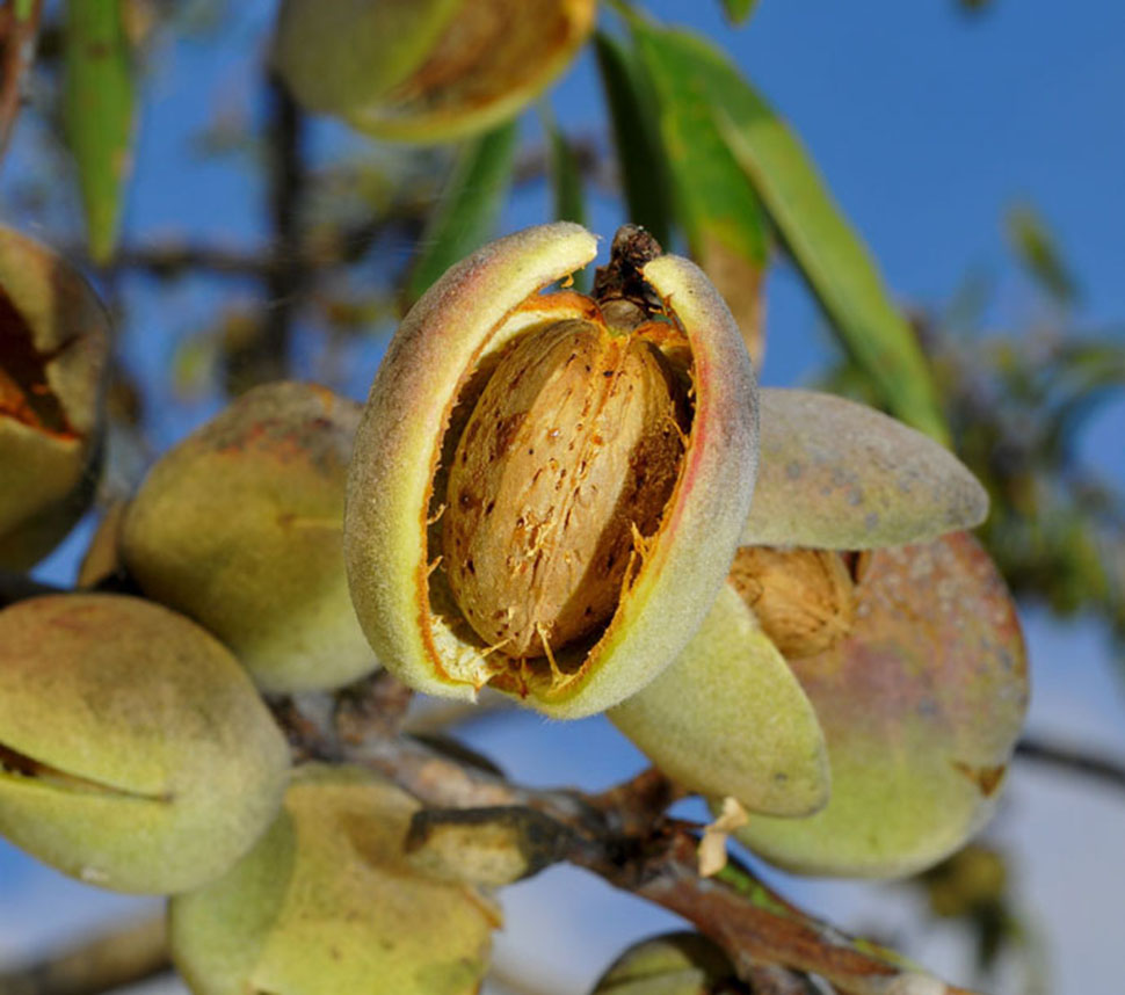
Query: i wonder if the fuzzy green almond hull at pixel x=418, y=456 is wider than 2.2 centimeters
Return JSON.
Result: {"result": true}
Query: what depth is the almond at pixel x=560, y=485 at
[cm] Return JSON.
Result: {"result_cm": 21.1}
Query: Tell me how long the almond at pixel x=560, y=485 is, end to end. [cm] Return JSON.
Result: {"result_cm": 3.1}
Query: teleop here, will the almond at pixel x=560, y=485 fit between the pads at 4 centimeters open? Return JSON.
Result: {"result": true}
Query: Out of the out-of-focus almond at pixel x=797, y=596 and the fuzzy green almond hull at pixel x=418, y=456, which one is the farther away? Return JSON.
Result: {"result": "out-of-focus almond"}
